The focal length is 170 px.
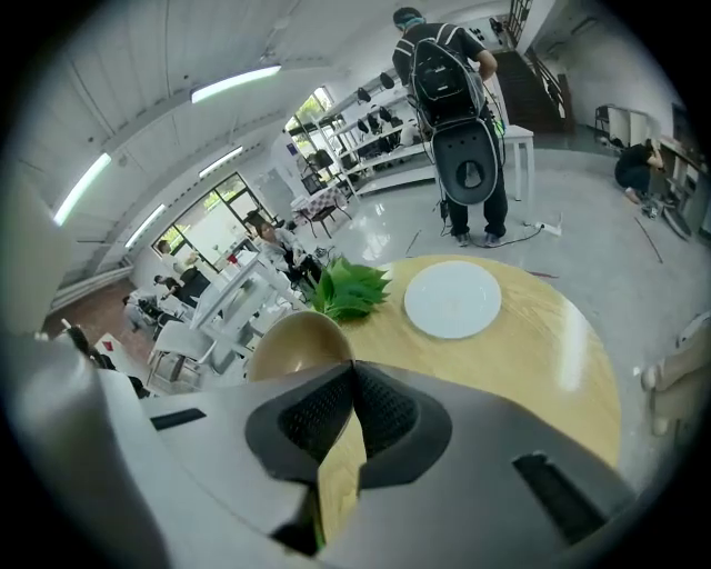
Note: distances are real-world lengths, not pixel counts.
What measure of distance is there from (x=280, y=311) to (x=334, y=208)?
175.8 cm

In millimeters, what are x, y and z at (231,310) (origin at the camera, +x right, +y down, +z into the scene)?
(-919, 225, 1070)

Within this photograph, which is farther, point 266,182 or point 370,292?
point 266,182

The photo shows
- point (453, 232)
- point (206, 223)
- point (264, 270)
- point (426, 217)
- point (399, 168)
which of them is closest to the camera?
point (264, 270)

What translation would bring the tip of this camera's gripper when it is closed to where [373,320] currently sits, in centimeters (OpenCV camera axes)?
(4.0, 2.0, 18.9)

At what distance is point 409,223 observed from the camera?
6.014 feet

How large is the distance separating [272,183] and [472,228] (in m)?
5.59

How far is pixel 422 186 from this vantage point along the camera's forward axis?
96.12 inches

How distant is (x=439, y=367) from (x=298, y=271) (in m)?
1.67

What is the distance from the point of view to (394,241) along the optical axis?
172.1 centimetres

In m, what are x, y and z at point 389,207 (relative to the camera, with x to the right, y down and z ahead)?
(0.521, -1.120, 2.419)

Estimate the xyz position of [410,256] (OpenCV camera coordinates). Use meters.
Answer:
(0.497, -0.218, 1.459)

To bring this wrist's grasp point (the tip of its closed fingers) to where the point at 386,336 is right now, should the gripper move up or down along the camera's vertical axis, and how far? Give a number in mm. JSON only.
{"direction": "down", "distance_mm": 38}

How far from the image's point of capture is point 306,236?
3.33 meters

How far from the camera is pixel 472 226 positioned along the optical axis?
1.29 metres

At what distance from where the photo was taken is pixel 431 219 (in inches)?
66.81

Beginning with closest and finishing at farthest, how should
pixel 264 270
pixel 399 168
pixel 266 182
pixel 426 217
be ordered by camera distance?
pixel 264 270, pixel 426 217, pixel 399 168, pixel 266 182

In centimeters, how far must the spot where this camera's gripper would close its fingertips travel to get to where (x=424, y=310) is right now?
18.6

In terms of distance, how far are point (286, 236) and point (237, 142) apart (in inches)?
148.75

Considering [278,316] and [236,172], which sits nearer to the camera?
[278,316]

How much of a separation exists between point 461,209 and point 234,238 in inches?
221.56

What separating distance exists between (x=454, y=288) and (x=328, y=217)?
3442 millimetres

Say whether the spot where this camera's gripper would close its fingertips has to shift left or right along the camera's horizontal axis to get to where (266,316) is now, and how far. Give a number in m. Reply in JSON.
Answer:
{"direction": "left", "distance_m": 1.120}

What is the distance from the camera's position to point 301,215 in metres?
2.65

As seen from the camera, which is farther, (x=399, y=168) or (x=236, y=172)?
(x=236, y=172)

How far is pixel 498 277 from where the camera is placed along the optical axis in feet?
0.75

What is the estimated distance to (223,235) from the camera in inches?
164.94
